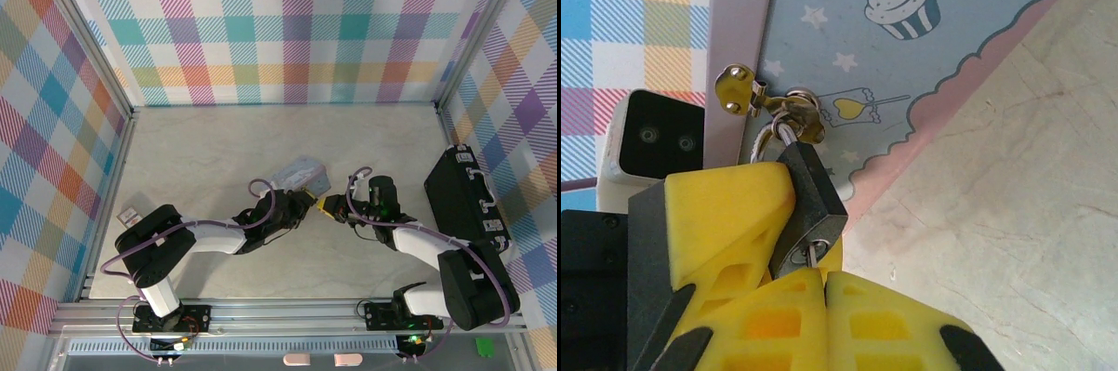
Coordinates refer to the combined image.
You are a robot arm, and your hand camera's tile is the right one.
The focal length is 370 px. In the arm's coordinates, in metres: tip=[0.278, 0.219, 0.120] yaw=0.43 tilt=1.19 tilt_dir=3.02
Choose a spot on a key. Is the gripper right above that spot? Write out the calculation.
Key: at (811, 251)
Where the gripper would land: (1084, 243)
Error right in the image ≈ -0.007 m
Error up in the image ≈ 0.008 m, ignoring height (the point only appears below the landing spot because of the viewpoint)
Image right, in the arm's axes = (cos(yaw), sin(yaw)) = (cos(0.43), sin(0.43)) = (0.909, 0.417)
Image up, in the arm's axes = (-sin(yaw), cos(yaw)) = (-0.417, 0.909)
Move = error right × image right + error up × image up = -0.007 × (0.909, 0.417) + 0.008 × (-0.417, 0.909) = (-0.010, 0.004) m
New position = tip + move = (0.278, 0.219) + (-0.010, 0.004) = (0.268, 0.223) m
Length of the move = √((-0.010)² + 0.004²) = 0.011 m
Lined up (within 0.02 m)? 0.011 < 0.02, so yes
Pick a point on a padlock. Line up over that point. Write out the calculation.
Padlock: at (810, 201)
Where the gripper would land: (1084, 243)
Error right in the image ≈ -0.003 m
Error up in the image ≈ 0.022 m
Image right, in the arm's axes = (cos(yaw), sin(yaw)) = (cos(0.43), sin(0.43)) = (0.909, 0.417)
Image up, in the arm's axes = (-sin(yaw), cos(yaw)) = (-0.417, 0.909)
Move = error right × image right + error up × image up = -0.003 × (0.909, 0.417) + 0.022 × (-0.417, 0.909) = (-0.012, 0.019) m
New position = tip + move = (0.278, 0.219) + (-0.012, 0.019) = (0.266, 0.238) m
Length of the move = √((-0.012)² + 0.019²) = 0.022 m
Lined up before moving (within 0.02 m)? 0.022 ≥ 0.02, so no
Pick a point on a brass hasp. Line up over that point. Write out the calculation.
Brass hasp: at (741, 88)
Where the gripper would land: (1084, 243)
Error right in the image ≈ -0.027 m
Error up in the image ≈ 0.055 m
Image right, in the arm's axes = (cos(yaw), sin(yaw)) = (cos(0.43), sin(0.43)) = (0.909, 0.417)
Image up, in the arm's axes = (-sin(yaw), cos(yaw)) = (-0.417, 0.909)
Move = error right × image right + error up × image up = -0.027 × (0.909, 0.417) + 0.055 × (-0.417, 0.909) = (-0.047, 0.039) m
New position = tip + move = (0.278, 0.219) + (-0.047, 0.039) = (0.231, 0.258) m
Length of the move = √((-0.047)² + 0.039²) = 0.061 m
Lined up before moving (within 0.02 m)? 0.061 ≥ 0.02, so no
